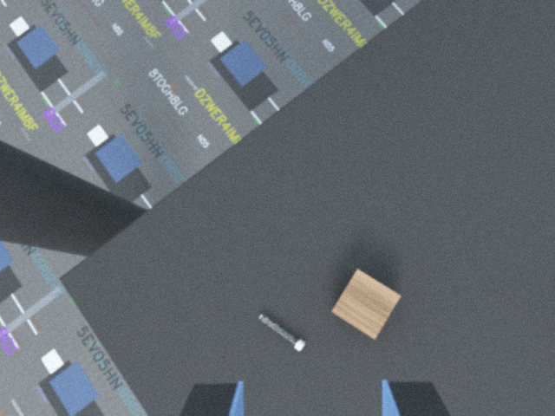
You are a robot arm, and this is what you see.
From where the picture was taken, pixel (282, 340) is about 0.394 metres away.
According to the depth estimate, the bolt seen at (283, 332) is 0.390 metres from the camera.
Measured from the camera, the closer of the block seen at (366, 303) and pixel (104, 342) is the block seen at (366, 303).
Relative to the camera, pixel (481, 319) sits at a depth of 0.378 metres.
